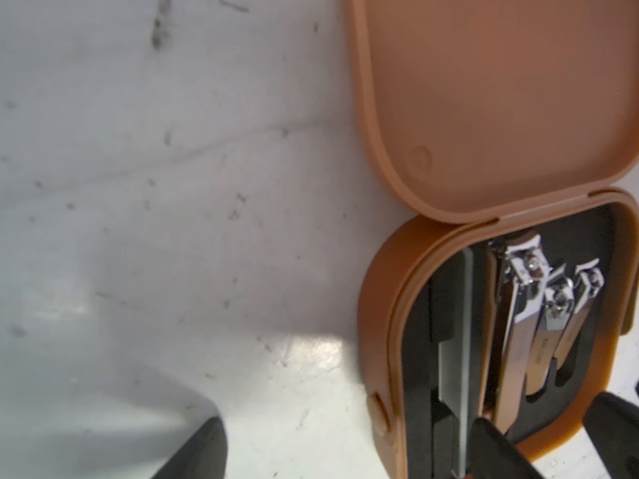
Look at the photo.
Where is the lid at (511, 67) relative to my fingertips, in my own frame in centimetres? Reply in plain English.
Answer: 4.3 cm right, 9.0 cm up and 3.8 cm forward in the gripper frame.
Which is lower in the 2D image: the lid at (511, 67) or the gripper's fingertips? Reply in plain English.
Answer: In the 2D image, the gripper's fingertips appear lower than the lid at (511, 67).
